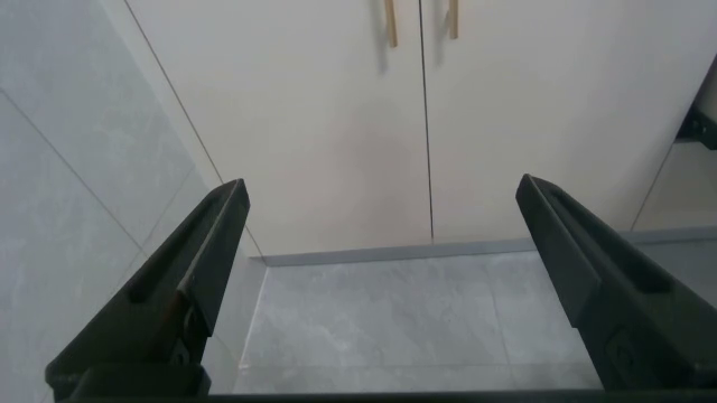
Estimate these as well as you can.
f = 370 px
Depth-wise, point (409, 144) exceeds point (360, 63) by 102 mm.
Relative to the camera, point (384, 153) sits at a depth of 671 mm.
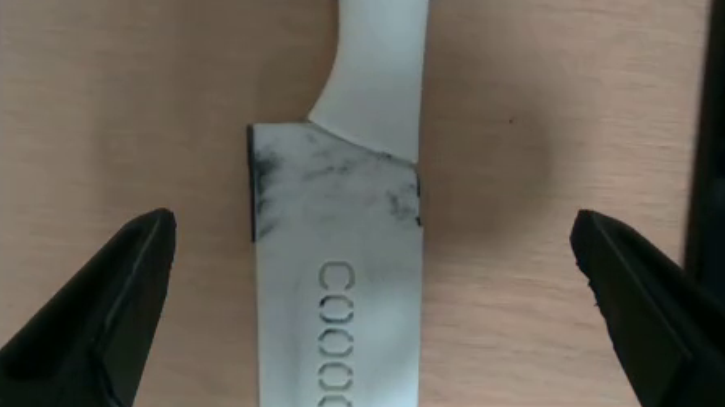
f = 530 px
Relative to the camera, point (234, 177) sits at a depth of 167 mm.
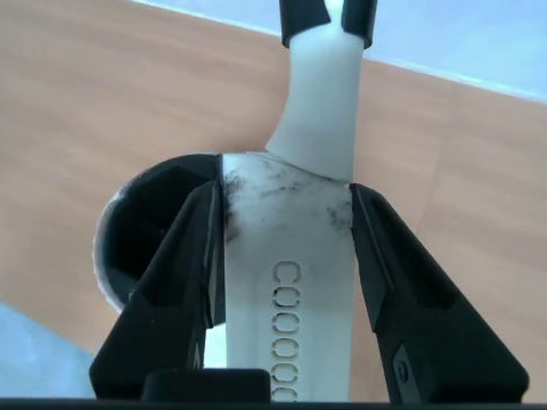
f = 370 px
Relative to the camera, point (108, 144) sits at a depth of 602 mm.
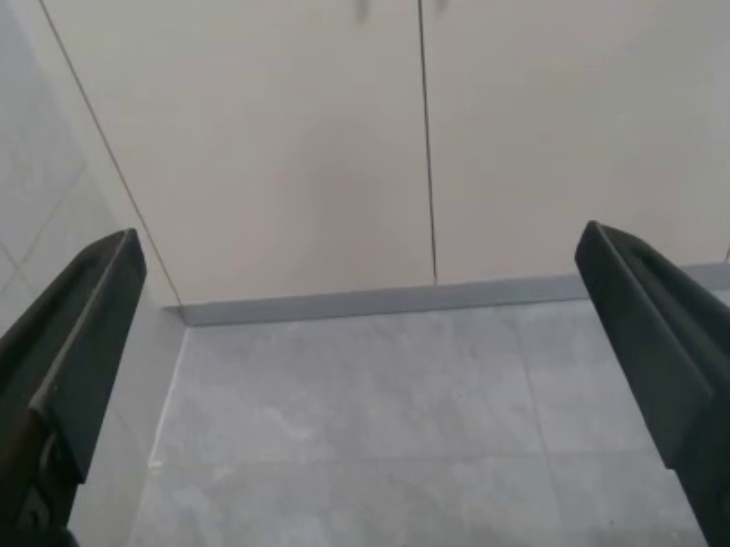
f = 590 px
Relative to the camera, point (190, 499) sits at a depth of 823 mm.
